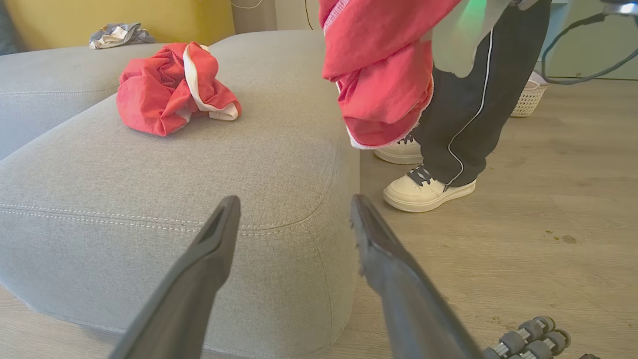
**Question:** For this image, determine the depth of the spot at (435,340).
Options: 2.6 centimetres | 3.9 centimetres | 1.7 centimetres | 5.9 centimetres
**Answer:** 5.9 centimetres

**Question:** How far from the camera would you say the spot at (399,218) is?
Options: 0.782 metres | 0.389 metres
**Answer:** 0.782 metres

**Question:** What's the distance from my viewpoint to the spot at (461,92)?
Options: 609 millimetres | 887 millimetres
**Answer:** 609 millimetres

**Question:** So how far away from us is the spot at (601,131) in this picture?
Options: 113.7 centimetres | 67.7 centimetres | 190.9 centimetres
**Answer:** 113.7 centimetres

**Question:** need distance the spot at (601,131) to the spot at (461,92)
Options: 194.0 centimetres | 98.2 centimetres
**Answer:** 98.2 centimetres

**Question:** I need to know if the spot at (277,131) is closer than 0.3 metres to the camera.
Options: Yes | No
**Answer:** No

